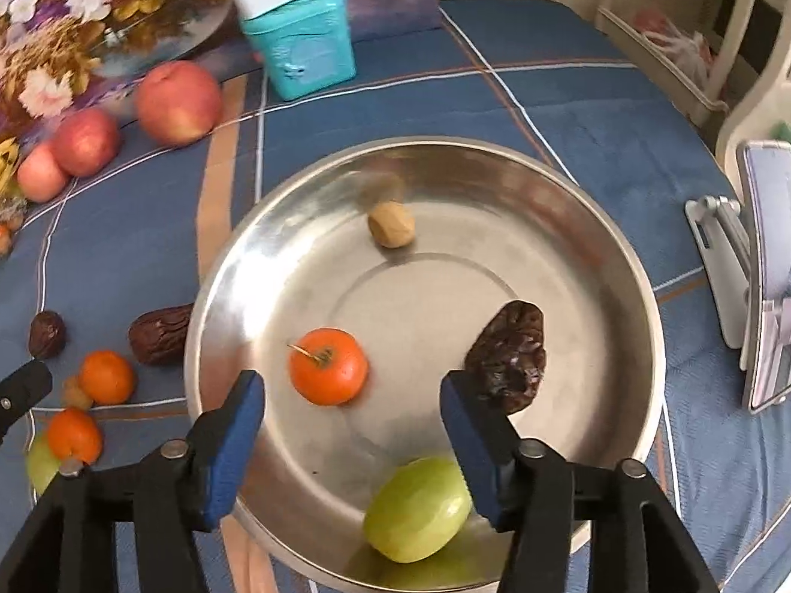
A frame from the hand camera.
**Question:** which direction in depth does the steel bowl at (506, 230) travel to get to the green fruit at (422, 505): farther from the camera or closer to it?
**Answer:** Closer

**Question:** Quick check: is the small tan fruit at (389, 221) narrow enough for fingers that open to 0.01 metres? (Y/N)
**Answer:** N

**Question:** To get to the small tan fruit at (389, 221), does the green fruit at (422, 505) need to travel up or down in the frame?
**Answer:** Up

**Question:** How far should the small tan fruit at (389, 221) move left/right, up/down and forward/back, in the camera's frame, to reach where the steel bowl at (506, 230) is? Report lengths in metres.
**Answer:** 0.068 metres to the right / 0.003 metres down / 0.001 metres forward

